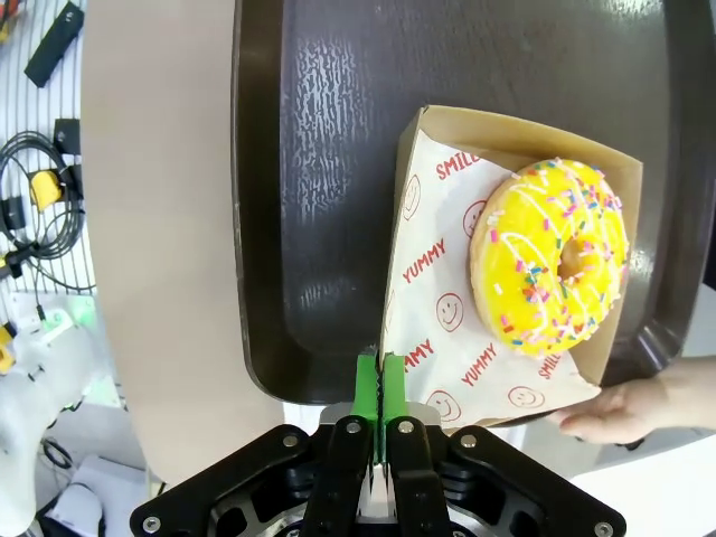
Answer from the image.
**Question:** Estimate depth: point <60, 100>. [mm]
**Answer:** 502

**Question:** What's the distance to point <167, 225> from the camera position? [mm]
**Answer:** 435

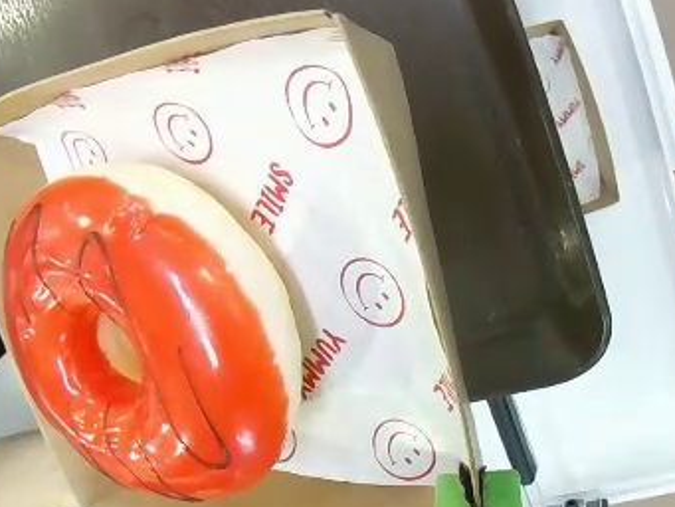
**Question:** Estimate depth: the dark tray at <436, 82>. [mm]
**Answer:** 256

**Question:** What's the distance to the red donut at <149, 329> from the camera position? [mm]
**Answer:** 157

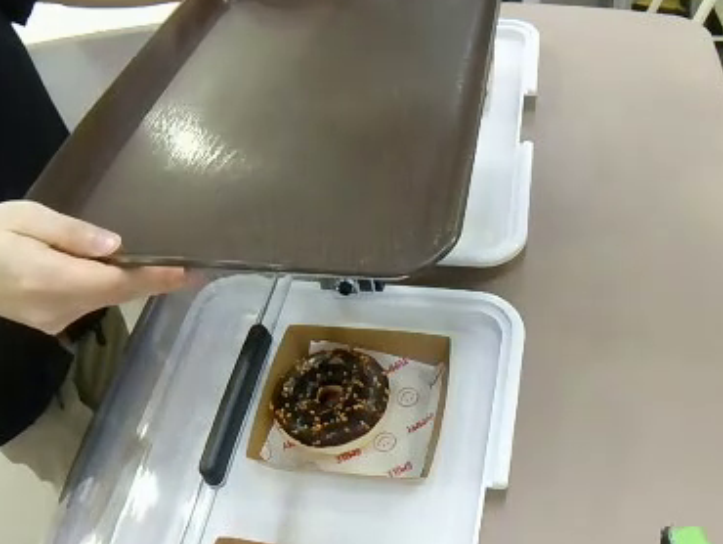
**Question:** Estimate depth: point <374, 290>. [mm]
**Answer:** 624

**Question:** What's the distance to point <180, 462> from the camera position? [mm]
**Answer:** 549

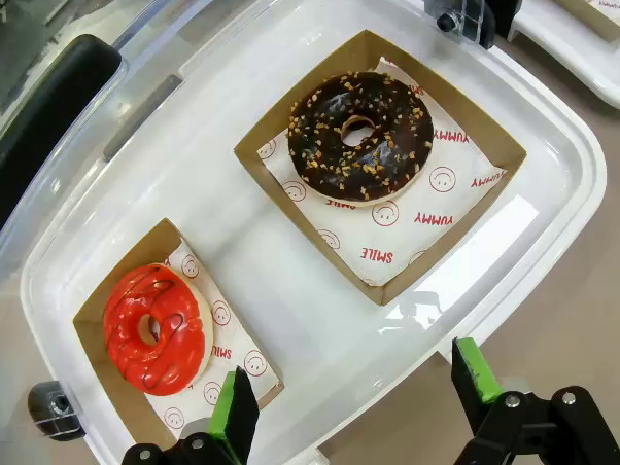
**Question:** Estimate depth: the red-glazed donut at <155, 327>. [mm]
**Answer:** 257

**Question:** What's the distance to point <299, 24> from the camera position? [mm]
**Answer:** 275

